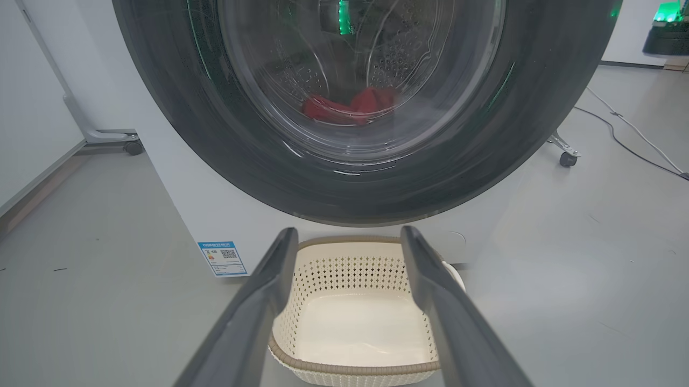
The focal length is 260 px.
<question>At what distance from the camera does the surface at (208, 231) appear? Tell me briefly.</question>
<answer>The distance between the lens and the surface at (208, 231) is 433 mm.</answer>
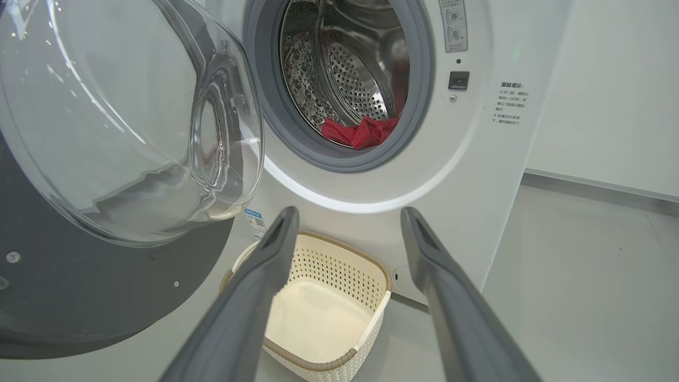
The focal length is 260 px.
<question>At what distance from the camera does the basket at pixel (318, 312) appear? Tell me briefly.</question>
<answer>The distance between the lens and the basket at pixel (318, 312) is 535 mm.</answer>
